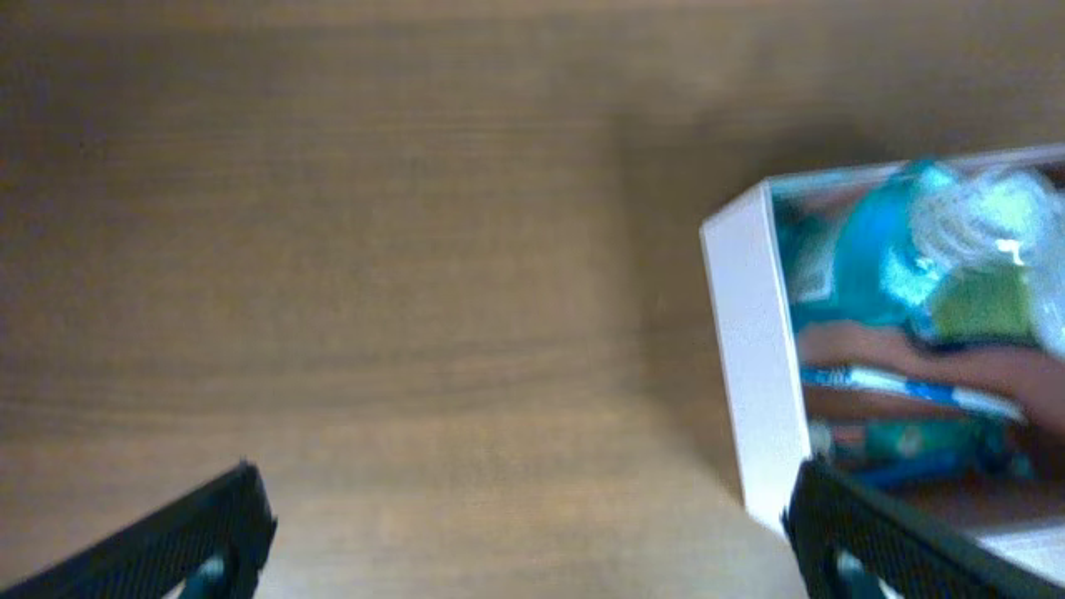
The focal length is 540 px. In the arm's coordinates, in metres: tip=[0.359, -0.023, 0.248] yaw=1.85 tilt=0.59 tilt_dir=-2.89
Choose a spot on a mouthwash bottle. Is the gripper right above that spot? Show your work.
Mouthwash bottle: at (941, 223)
Where the gripper would land: (526, 406)
Error right in the image ≈ 0.165 m
Error up in the image ≈ 0.081 m
Image right, in the arm's axes = (cos(yaw), sin(yaw)) = (cos(1.85), sin(1.85)) = (-0.276, 0.961)
Image up, in the arm's axes = (-sin(yaw), cos(yaw)) = (-0.961, -0.276)
Move = error right · image right + error up · image up = 0.165 · (-0.276, 0.961) + 0.081 · (-0.961, -0.276) = (-0.123, 0.136) m
Target = tip + move = (0.359, -0.023) + (-0.123, 0.136) = (0.236, 0.113) m
Distance to move = √((-0.123)² + 0.136²) = 0.183 m
Lined up (within 0.02 m)? 0.183 ≥ 0.02, so no
